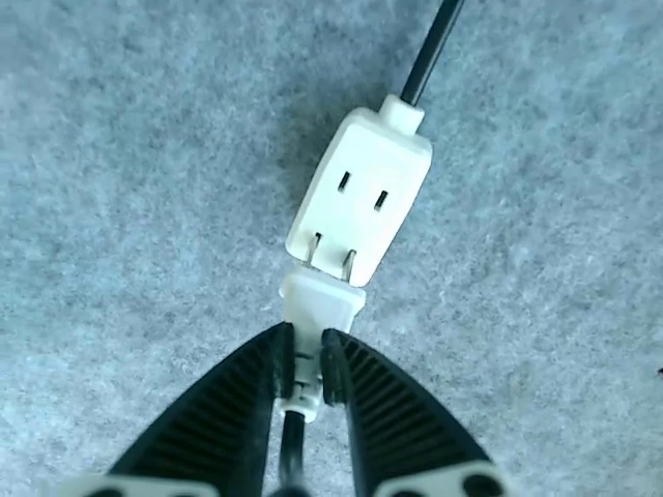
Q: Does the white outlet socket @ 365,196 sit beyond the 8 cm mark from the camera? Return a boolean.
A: true
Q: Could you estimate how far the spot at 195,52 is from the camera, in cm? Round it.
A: Estimated at 14 cm.
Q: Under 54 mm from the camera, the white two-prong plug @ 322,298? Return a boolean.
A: false
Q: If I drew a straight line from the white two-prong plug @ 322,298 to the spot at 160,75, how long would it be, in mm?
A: It's about 83 mm.
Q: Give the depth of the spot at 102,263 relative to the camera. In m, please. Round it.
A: 0.17 m or so.
